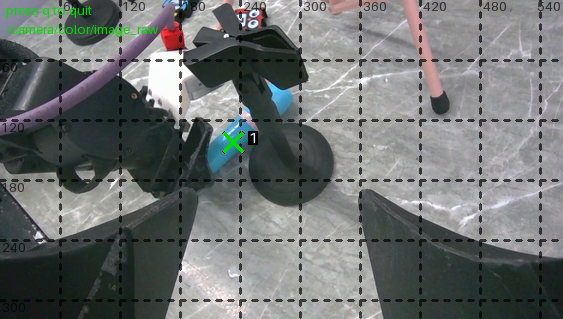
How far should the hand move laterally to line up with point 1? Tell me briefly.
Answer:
For point 1: 2.5 in to the left.
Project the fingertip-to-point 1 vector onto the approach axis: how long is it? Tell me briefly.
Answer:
About 6.7 in, forward only.
